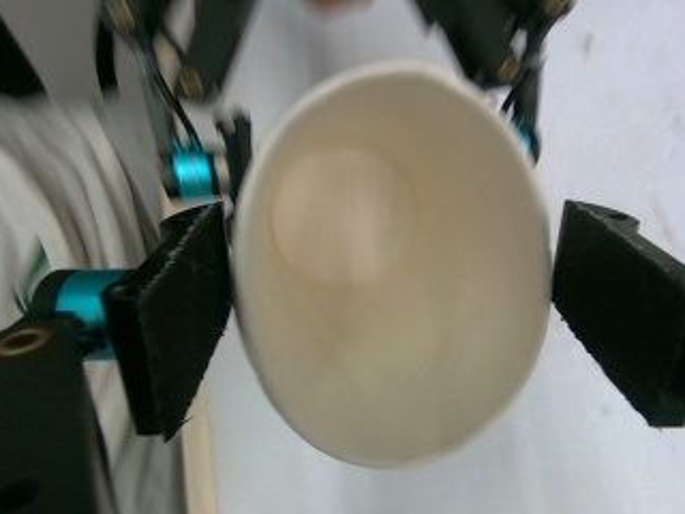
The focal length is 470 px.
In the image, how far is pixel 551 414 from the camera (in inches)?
8.84

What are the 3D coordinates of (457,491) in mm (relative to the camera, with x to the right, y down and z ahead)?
(53, 109, 214)

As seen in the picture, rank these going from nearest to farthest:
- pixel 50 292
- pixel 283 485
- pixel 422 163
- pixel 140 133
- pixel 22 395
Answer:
1. pixel 22 395
2. pixel 50 292
3. pixel 422 163
4. pixel 283 485
5. pixel 140 133

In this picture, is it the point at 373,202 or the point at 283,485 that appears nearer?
the point at 373,202

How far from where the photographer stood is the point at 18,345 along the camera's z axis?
0.224 ft

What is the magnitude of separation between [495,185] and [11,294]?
28.0 cm

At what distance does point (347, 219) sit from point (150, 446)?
22.2 centimetres

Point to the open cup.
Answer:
(388, 281)

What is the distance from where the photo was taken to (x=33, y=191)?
0.941 ft

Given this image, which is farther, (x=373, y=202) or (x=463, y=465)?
(x=463, y=465)

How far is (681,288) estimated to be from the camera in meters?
0.071

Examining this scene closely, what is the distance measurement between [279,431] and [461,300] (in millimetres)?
132

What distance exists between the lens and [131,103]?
381mm

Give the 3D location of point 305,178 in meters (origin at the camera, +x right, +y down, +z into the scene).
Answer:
(-0.012, -0.026, 0.157)

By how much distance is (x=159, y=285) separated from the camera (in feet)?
0.249

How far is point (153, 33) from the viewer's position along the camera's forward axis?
4.67 inches

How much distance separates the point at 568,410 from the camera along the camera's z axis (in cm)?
22.5

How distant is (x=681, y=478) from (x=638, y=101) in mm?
213
